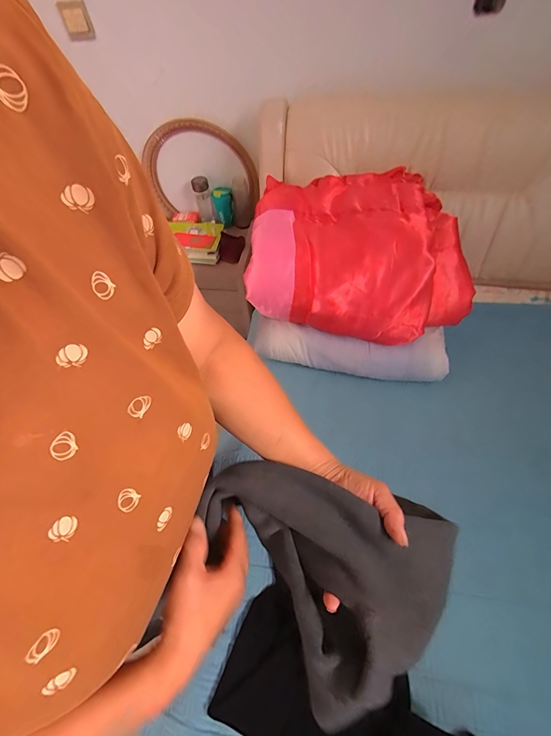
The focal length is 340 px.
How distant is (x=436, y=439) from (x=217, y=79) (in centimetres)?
150.5

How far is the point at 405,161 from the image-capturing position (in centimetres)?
113.0

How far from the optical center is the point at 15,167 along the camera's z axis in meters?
0.157

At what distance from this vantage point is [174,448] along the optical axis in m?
0.259

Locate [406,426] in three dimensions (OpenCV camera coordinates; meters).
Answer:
(0.543, 0.240, 1.388)

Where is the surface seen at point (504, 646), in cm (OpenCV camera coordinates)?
(46.1, 56.0, 67.5)

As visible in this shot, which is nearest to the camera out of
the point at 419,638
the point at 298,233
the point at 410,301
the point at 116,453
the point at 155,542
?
the point at 116,453

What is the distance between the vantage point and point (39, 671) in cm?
18.6

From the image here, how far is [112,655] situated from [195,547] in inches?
4.90

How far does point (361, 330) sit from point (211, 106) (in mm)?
961

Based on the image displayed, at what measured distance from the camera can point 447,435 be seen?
132.2 centimetres

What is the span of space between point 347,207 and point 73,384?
37.35 inches

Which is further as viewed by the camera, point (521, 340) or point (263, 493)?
point (521, 340)

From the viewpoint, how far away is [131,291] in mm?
215

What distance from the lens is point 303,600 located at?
13.83 inches

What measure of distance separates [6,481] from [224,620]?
253 millimetres

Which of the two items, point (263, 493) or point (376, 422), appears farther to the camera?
point (376, 422)

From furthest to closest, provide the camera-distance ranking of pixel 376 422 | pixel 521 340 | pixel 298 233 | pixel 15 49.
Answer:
1. pixel 376 422
2. pixel 521 340
3. pixel 298 233
4. pixel 15 49

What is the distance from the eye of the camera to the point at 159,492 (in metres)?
0.252

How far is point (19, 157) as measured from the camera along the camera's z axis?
0.157 meters

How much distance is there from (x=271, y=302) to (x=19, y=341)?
2.534 feet

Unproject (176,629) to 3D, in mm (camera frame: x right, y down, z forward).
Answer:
(-88, 234, 300)

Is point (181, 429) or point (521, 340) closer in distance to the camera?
point (181, 429)
